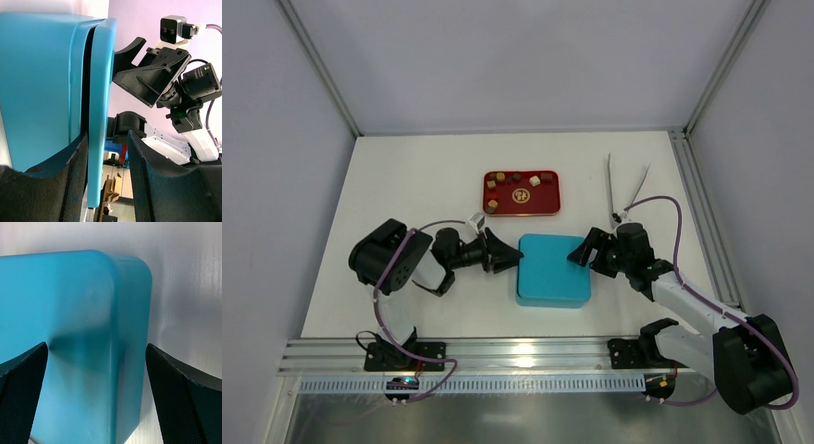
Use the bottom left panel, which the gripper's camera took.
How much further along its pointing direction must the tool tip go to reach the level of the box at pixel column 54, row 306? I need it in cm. Approx. 1.9 centimetres.
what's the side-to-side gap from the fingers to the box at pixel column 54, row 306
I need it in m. Approximately 0.030 metres to the left.
